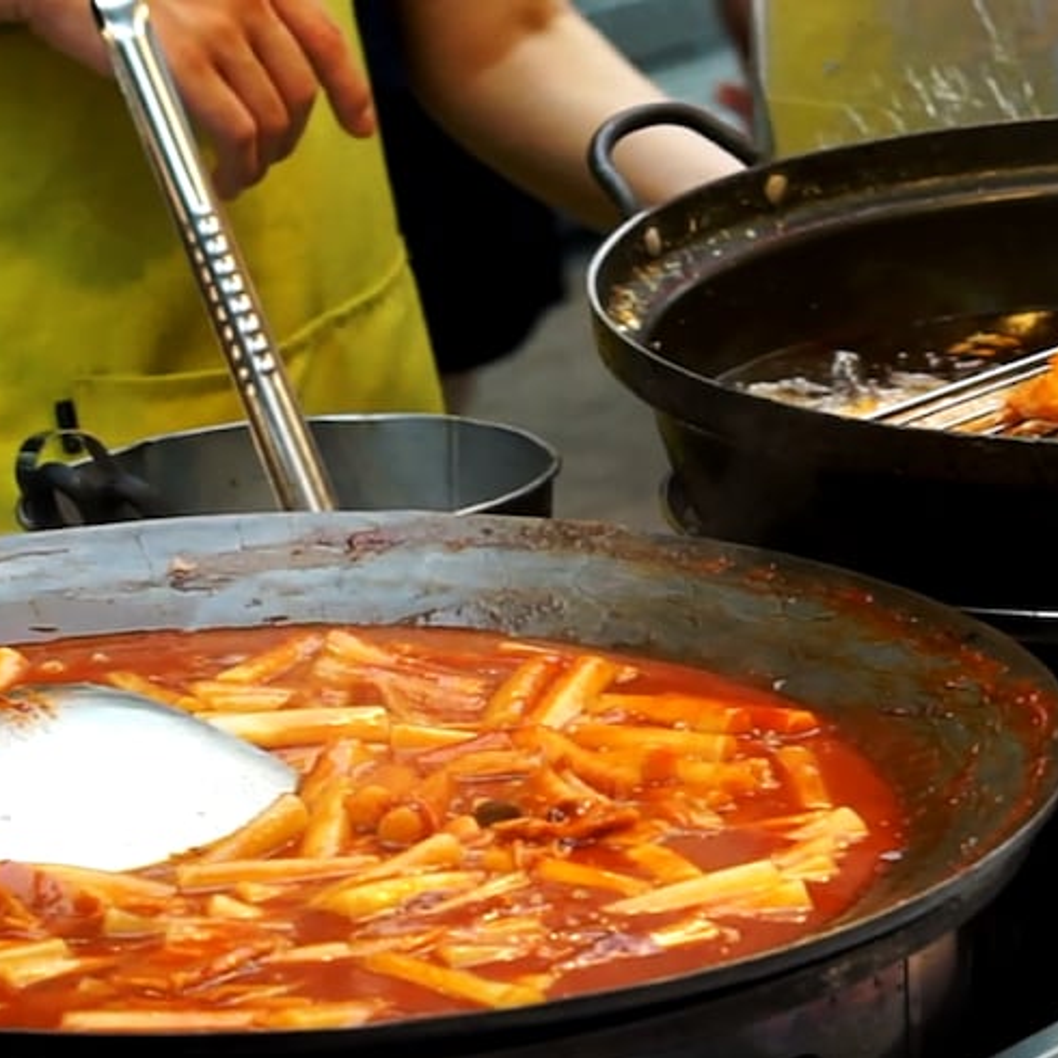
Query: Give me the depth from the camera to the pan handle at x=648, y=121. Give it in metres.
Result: 1.921
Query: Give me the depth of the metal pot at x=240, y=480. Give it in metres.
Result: 1.938
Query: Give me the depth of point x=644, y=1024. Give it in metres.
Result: 1.295
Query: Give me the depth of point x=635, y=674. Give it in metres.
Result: 1.614
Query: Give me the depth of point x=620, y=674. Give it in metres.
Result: 1.613
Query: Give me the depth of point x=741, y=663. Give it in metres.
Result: 1.598
